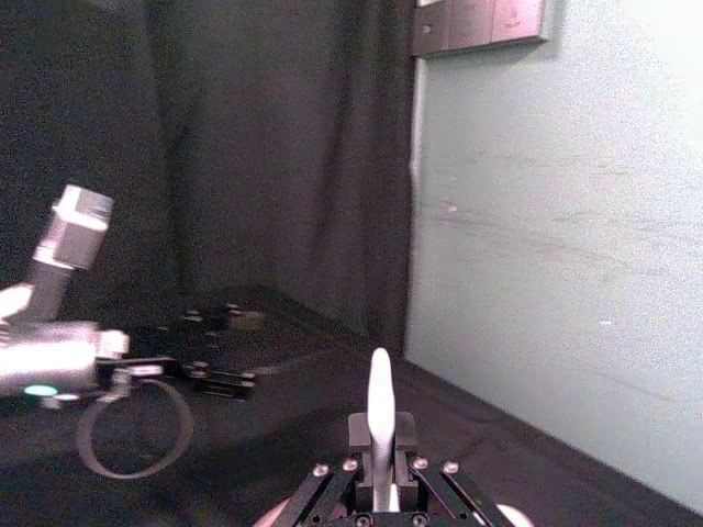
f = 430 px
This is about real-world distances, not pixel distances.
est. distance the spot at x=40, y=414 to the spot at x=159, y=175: 45 centimeters
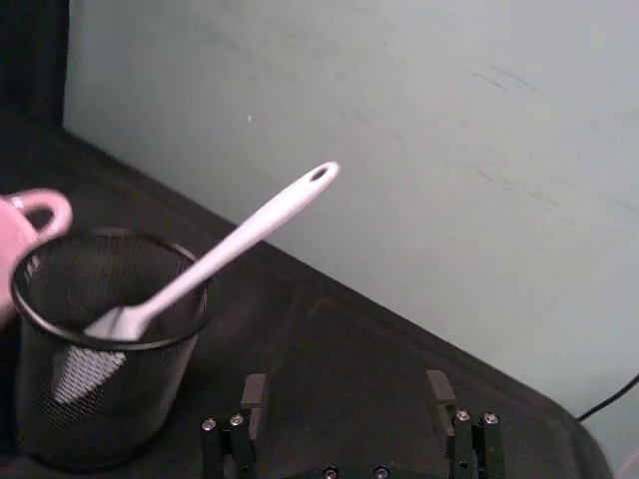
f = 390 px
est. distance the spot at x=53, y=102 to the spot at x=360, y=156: 66 centimeters
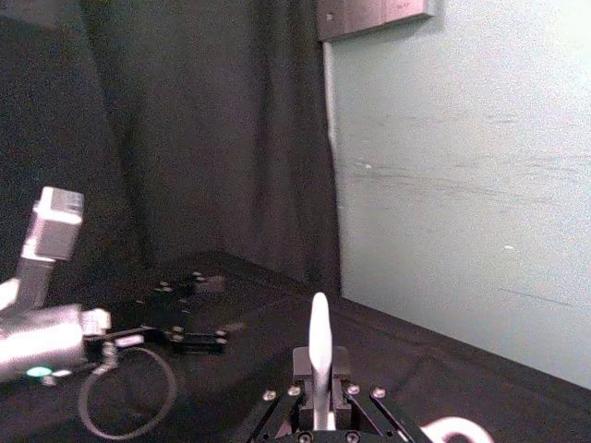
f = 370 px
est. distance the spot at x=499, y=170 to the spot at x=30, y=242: 73 centimeters
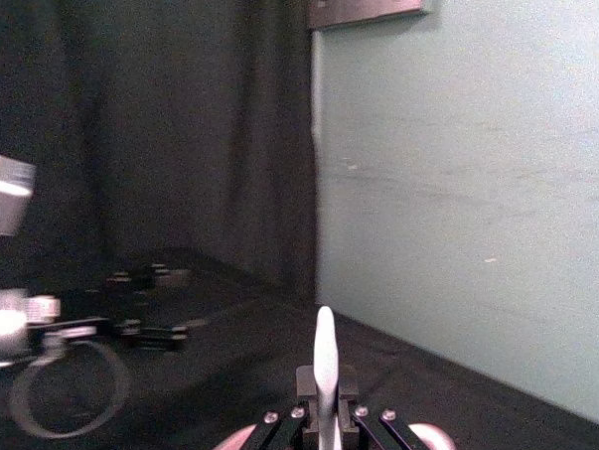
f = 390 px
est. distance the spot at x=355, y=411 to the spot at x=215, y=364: 38 centimeters
